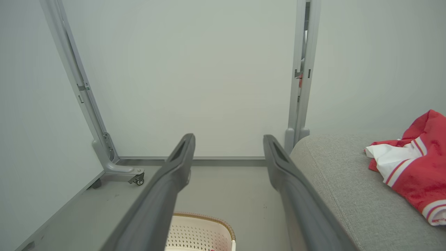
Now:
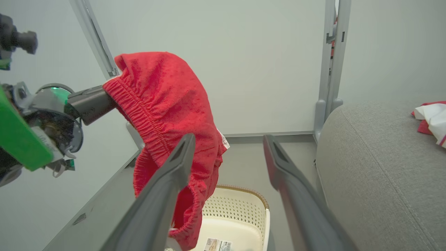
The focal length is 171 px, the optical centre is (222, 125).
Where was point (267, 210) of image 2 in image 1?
[234, 241]
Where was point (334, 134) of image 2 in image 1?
[298, 165]
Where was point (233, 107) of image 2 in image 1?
[208, 129]
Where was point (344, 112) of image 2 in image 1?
[307, 144]
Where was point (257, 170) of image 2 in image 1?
[228, 195]
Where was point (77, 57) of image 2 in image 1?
[45, 69]
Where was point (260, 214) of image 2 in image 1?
[228, 245]
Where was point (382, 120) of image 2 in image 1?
[338, 155]
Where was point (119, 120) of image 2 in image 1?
[85, 137]
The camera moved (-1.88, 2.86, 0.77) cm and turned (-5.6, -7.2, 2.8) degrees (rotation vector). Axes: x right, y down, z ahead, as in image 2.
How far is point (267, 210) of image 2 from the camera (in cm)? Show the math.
Same point in image 1: (234, 241)
Lens distortion: small
With the camera's turn undone = (234, 241) rotated by (5.6, 7.2, -2.8) degrees = (260, 219)
Parallax in y = 219 - 210 = 9 px, too small to triangulate
Estimated depth: about 42.6 cm
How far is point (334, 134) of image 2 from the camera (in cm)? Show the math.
Same point in image 1: (298, 165)
Lens distortion: small
With the camera's turn undone = (298, 165) rotated by (5.6, 7.2, -2.8) degrees = (325, 145)
Parallax in y = 145 - 134 = 11 px
Pixels from centre = 145 - 125 = 20 px
Depth = (focal length * move down - pixels from centre * move ahead) / parallax = (171 * 2.86 - 20 * 0.77) / 11 = (489.06 - 15.4) / 11 = 473.66 / 11 = 43.1 cm
